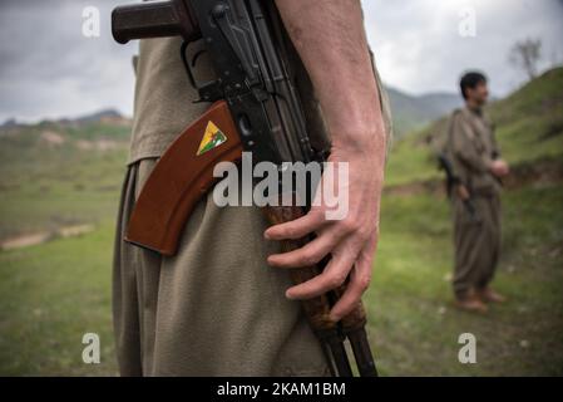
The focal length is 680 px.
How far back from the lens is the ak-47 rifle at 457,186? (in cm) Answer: 493.9cm.
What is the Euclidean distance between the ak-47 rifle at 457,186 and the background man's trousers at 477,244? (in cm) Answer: 43.8cm.
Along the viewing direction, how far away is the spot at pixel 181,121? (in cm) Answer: 212.0cm.
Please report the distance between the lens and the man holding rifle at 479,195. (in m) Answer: 4.875m.
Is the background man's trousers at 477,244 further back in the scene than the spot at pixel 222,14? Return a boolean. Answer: True
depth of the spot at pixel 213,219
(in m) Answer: 2.047m.
